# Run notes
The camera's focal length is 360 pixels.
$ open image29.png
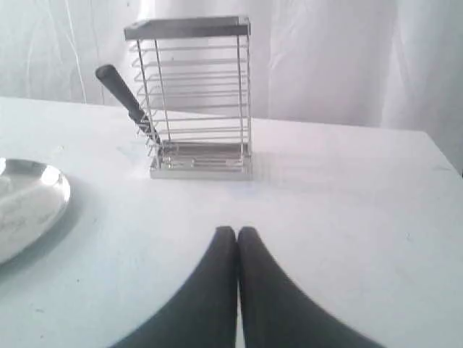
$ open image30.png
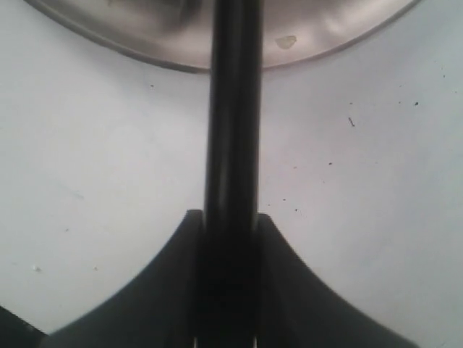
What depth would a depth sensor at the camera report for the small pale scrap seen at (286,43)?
Around 6.9 inches.

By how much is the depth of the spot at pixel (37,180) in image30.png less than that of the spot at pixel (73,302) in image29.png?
5.1 inches.

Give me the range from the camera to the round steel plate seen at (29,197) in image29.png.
Around 17.8 inches.

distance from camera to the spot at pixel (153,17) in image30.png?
Around 6.2 inches.

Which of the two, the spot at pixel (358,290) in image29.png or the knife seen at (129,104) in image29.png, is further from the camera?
The knife seen at (129,104) in image29.png.

